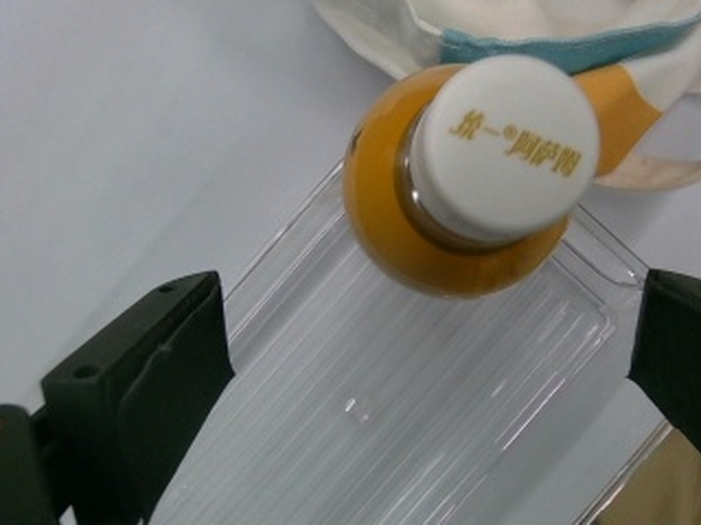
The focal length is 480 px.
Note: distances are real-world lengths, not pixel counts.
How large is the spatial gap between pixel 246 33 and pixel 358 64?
59mm

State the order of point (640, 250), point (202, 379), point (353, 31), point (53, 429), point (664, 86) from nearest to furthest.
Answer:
point (53, 429) → point (202, 379) → point (664, 86) → point (353, 31) → point (640, 250)

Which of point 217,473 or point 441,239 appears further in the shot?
point 217,473

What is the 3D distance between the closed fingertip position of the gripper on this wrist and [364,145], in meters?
0.04

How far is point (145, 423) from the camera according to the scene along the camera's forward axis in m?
0.07

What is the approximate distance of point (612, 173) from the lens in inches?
8.12

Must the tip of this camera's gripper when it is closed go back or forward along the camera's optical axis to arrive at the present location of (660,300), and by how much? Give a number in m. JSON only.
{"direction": "back", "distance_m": 0.030}

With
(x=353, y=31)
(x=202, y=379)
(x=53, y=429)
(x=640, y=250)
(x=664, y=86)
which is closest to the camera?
(x=53, y=429)

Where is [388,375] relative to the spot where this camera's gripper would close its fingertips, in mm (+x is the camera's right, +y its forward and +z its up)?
(3, 133, -51)

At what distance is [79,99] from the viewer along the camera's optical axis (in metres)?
0.25

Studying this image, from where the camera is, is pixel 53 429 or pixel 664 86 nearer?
pixel 53 429

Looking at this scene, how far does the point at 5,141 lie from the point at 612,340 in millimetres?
329

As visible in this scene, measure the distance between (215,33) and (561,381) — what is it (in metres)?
0.25

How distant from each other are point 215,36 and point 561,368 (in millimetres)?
248

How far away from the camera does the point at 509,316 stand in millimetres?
242

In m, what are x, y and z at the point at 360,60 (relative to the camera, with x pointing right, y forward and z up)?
(0.005, 0.244, 0.104)

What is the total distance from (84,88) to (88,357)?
0.760ft

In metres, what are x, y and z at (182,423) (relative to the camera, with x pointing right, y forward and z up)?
(-0.028, 0.081, -0.027)

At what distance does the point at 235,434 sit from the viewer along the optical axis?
0.25m

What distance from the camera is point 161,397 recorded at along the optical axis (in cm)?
7.4

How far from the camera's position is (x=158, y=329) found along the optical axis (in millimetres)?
75

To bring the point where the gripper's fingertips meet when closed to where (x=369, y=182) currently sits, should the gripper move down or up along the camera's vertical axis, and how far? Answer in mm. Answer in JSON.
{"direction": "up", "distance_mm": 26}

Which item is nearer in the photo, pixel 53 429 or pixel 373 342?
pixel 53 429

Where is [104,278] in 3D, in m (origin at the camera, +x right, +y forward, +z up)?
(-0.125, 0.252, -0.008)

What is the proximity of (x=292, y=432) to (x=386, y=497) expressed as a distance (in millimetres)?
60

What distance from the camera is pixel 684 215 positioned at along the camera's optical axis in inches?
9.41

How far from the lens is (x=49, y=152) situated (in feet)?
0.82
